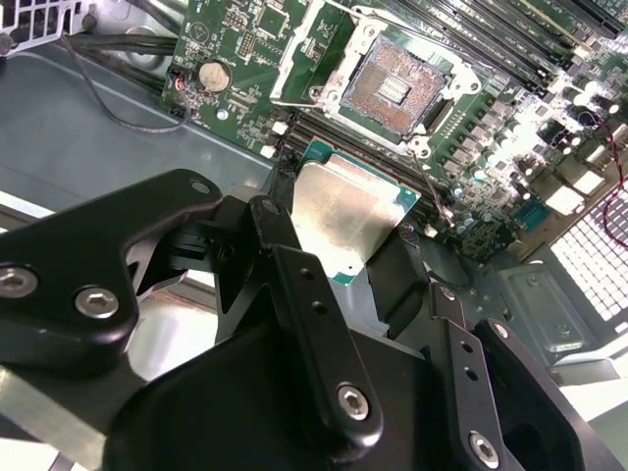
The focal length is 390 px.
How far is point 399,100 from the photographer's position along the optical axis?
0.270m

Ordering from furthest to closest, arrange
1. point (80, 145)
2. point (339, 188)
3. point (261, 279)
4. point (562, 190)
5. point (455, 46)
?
1. point (562, 190)
2. point (455, 46)
3. point (80, 145)
4. point (339, 188)
5. point (261, 279)

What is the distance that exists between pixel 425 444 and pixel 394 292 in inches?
2.57

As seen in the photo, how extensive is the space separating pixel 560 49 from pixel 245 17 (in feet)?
0.666

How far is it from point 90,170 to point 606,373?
0.304m

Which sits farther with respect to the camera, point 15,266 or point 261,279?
point 261,279

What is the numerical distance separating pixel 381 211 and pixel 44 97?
21.4cm

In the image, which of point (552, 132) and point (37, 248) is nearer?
point (37, 248)

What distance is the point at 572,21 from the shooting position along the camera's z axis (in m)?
0.240

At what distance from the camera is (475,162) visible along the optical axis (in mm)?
298

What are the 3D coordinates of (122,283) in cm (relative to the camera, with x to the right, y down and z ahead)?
(-3.3, 0.9, 6.8)

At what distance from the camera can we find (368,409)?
6.3 cm

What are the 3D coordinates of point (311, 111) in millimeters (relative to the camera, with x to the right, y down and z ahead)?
(-1, -88, 279)

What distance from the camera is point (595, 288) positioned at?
0.252 meters

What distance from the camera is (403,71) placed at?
25.9 cm

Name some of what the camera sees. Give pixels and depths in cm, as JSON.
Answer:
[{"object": "cpu", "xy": [339, 221], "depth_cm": 15.0}, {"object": "round silver coin battery", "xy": [211, 74], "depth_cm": 26.2}]

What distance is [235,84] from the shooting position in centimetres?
27.1

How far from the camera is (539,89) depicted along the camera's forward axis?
0.253m
